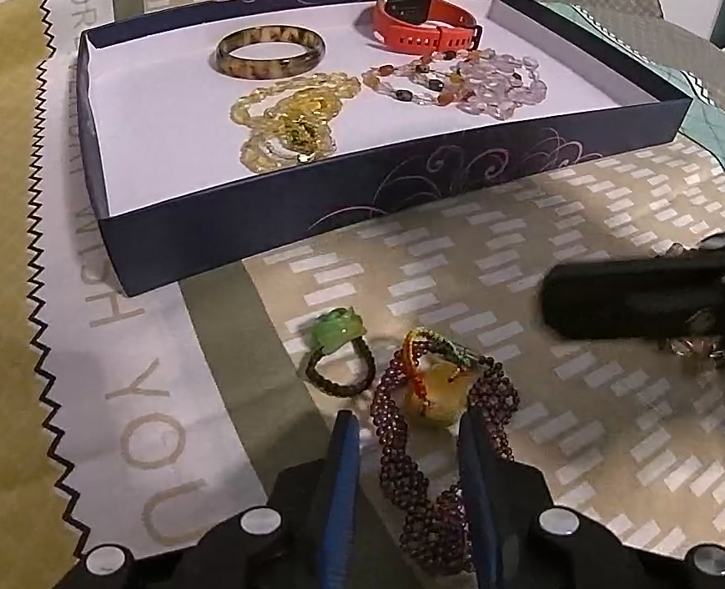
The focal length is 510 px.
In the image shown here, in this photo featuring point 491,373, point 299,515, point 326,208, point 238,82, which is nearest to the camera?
point 299,515

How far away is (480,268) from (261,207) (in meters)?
0.077

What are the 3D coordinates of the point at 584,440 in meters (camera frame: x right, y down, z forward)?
(0.063, 0.042, 0.133)

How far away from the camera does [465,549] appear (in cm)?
11.0

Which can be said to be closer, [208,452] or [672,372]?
[208,452]

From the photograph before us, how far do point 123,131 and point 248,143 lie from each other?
2.62 inches

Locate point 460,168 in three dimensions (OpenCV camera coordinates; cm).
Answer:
(3.7, -4.7, 18.6)

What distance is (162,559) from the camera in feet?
0.240

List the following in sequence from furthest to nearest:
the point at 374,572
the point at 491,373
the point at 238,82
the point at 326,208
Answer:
the point at 238,82, the point at 326,208, the point at 491,373, the point at 374,572

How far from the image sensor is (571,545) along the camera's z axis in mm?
65

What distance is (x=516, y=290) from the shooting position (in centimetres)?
16.9

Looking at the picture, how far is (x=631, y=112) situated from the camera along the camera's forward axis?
8.41 inches

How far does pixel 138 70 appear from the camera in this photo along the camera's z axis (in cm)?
25.2

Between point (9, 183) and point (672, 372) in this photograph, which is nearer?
point (672, 372)

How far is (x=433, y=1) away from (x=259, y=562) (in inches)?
13.67

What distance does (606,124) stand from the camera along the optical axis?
0.690ft

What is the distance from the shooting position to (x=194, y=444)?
125 mm

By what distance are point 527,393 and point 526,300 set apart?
0.118ft

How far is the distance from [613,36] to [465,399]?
402mm

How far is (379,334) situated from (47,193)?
6.08 inches

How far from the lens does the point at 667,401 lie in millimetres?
143

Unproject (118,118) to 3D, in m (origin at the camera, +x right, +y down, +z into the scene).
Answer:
(-0.120, -0.085, 0.220)

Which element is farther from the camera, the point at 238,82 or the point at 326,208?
the point at 238,82
